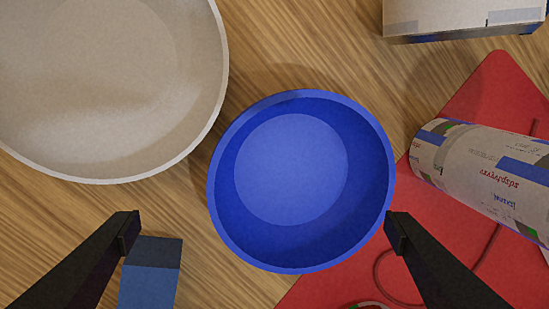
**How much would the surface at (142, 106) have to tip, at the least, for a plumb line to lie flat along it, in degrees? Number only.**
90

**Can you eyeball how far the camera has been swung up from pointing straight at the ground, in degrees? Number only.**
18

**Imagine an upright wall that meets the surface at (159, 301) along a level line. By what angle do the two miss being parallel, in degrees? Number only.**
90

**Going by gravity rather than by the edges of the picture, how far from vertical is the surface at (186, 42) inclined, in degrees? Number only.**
63

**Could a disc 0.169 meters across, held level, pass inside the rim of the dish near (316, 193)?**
nope

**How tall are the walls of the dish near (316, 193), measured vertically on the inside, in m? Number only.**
0.034

